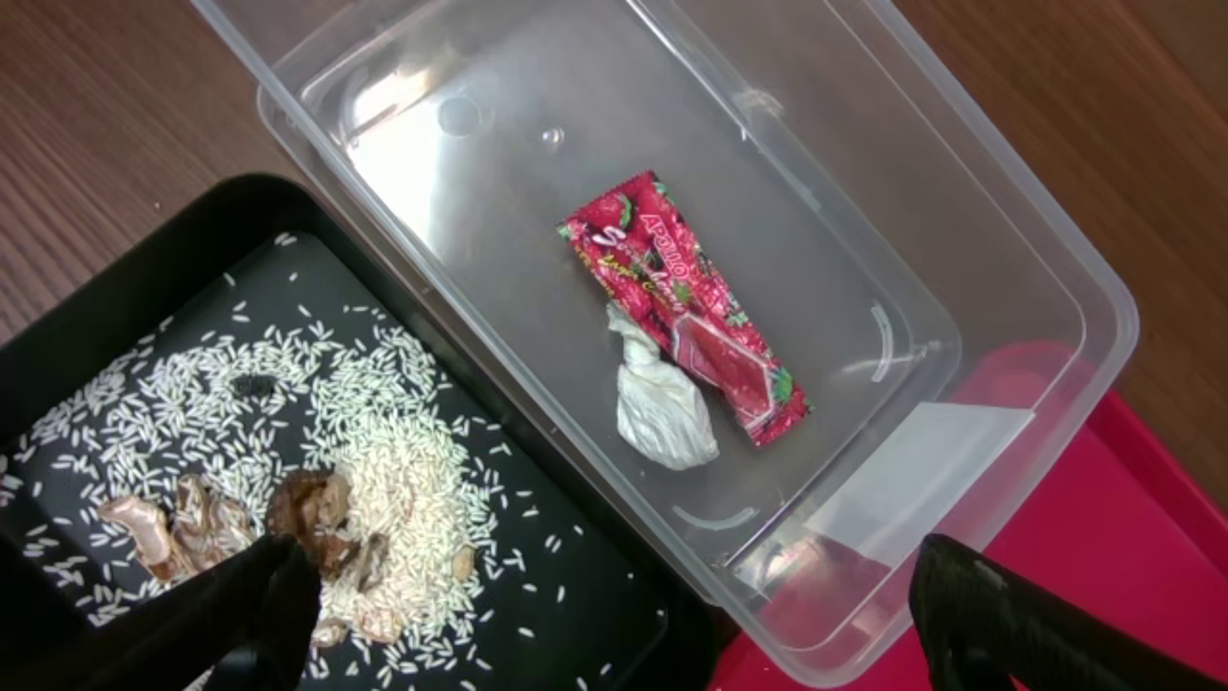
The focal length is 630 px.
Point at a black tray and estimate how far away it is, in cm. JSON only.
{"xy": [628, 622], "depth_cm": 27.7}
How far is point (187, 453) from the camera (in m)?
0.25
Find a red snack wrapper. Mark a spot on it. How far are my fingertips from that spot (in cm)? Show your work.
Where the fingertips would meet: at (609, 567), depth ≈ 9.5 cm
Red snack wrapper: at (628, 233), depth ≈ 28.0 cm
Forward = object depth - fingertip depth = 28.0 - 9.5 = 18.5 cm
Right of the fingertips ≈ 0.6 cm
Down from the fingertips ≈ -8.5 cm
Total distance = √(forward² + right² + down²) = √(18.5² + 0.6² + (-8.5)²) = 20.4 cm
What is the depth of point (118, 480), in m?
0.25
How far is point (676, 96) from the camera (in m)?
0.31
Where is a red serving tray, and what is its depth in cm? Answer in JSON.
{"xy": [1115, 536], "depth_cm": 32.5}
